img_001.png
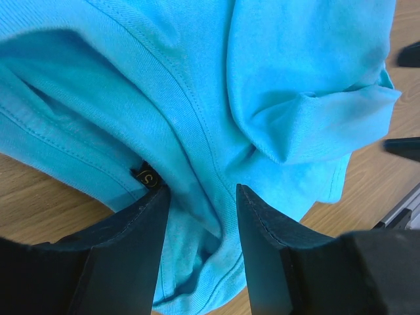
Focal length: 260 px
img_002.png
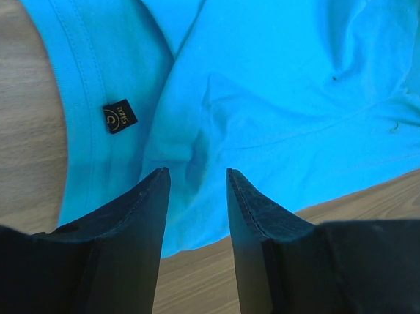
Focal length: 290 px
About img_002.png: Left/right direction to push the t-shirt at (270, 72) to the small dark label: left.
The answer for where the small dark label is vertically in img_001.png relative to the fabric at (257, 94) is down.
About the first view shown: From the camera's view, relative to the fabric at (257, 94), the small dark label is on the left.
